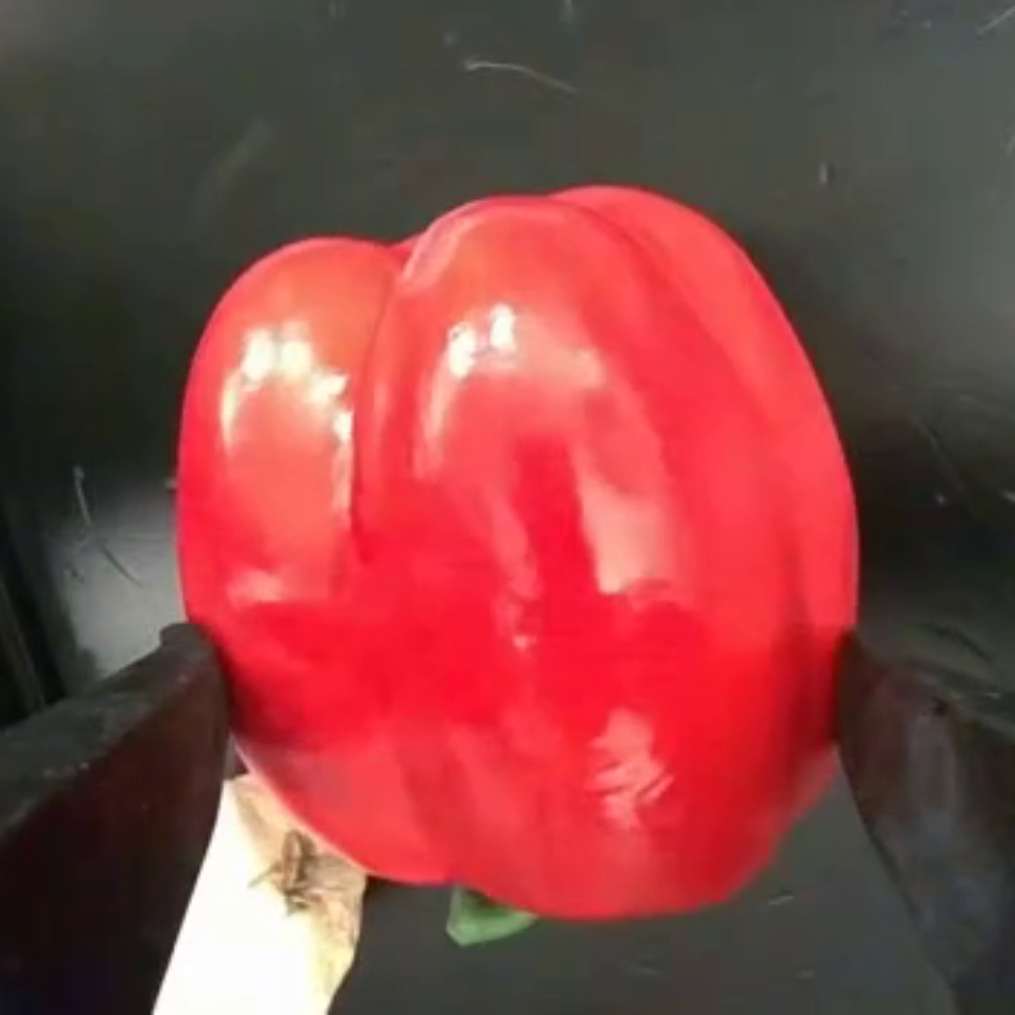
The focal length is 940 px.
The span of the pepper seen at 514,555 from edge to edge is 8 cm.
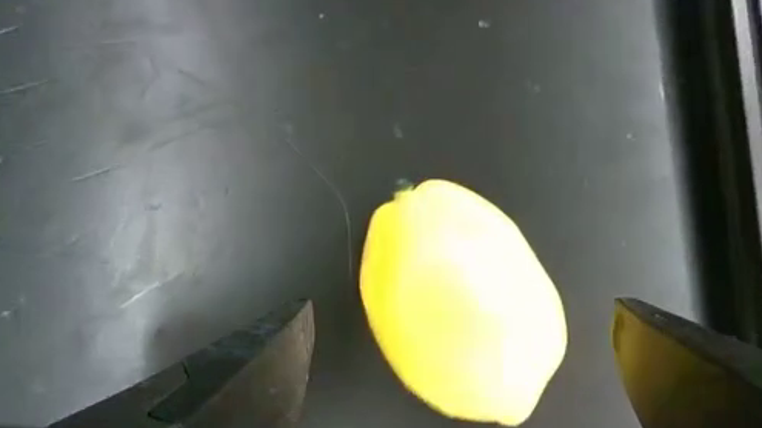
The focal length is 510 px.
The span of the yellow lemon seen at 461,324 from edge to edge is 5 cm.
